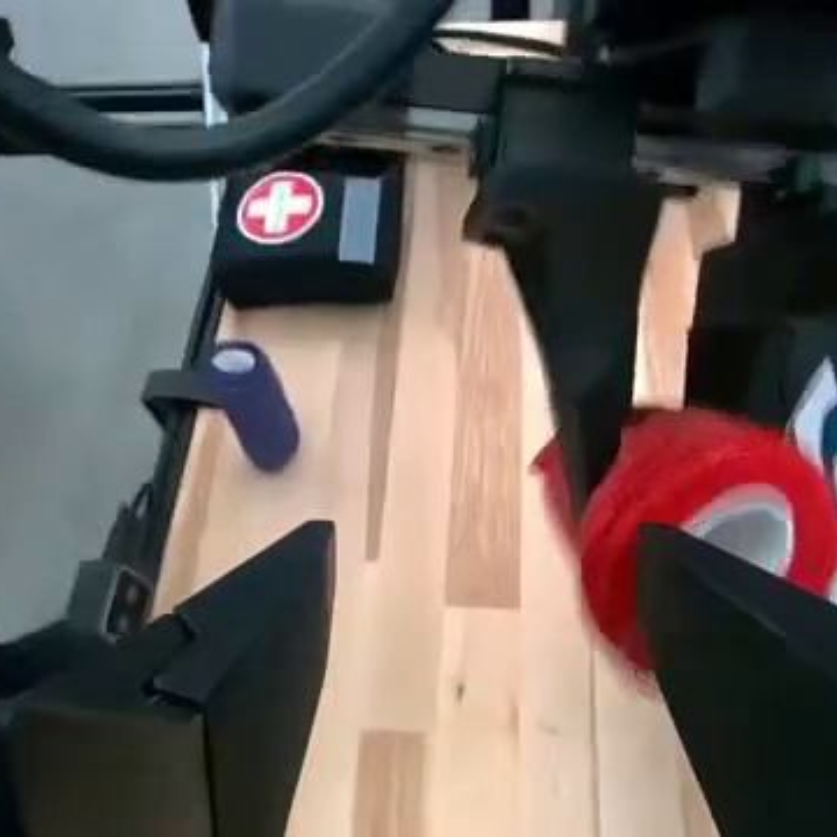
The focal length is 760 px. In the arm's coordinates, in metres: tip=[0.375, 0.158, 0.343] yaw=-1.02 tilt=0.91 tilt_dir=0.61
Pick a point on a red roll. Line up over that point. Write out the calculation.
Red roll: pixel (717, 477)
Going straight down, the gripper lands at: (481, 793)
Gap right in the picture ≈ 0.039 m
Gap up in the picture ≈ 0.017 m
Picture right, in the arm's axes = (cos(yaw), sin(yaw)) = (cos(-1.02), sin(-1.02)) = (0.523, -0.852)
Picture up, in the arm's axes = (-sin(yaw), cos(yaw)) = (0.852, 0.523)
Move = gap right × picture right + gap up × picture up = 0.039 × (0.523, -0.852) + 0.017 × (0.852, 0.523) = (0.035, -0.024) m
New position = tip + move = (0.375, 0.158) + (0.035, -0.024) = (0.410, 0.134) m
Distance to move = √(0.035² + (-0.024)²) = 0.042 m
Lined up to begin with (within 0.02 m)? 0.042 ≥ 0.02, so no
